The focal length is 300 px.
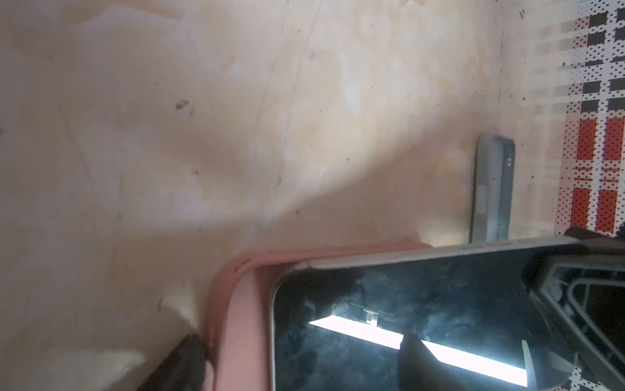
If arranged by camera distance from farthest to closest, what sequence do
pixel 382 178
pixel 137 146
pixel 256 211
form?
pixel 382 178 → pixel 256 211 → pixel 137 146

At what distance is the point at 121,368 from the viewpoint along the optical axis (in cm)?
8.3

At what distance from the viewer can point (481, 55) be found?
239 millimetres

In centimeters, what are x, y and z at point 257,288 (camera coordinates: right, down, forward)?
(-2.0, 3.2, 11.0)

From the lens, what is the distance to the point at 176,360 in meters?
0.080

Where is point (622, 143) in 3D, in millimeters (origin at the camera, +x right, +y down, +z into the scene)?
(516, -82, 511)

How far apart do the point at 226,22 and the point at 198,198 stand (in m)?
0.054

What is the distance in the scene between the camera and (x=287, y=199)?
0.118 meters

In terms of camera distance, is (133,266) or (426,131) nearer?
(133,266)

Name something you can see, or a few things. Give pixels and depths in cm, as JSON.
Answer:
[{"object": "phone", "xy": [329, 356], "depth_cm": 11.7}]

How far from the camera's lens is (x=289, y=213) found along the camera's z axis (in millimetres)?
119

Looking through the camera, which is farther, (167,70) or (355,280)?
(355,280)

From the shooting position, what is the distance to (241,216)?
0.343 ft

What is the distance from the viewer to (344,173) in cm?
14.0

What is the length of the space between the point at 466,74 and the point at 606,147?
491mm

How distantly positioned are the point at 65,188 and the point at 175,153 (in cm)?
2.8

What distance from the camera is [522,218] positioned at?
374mm
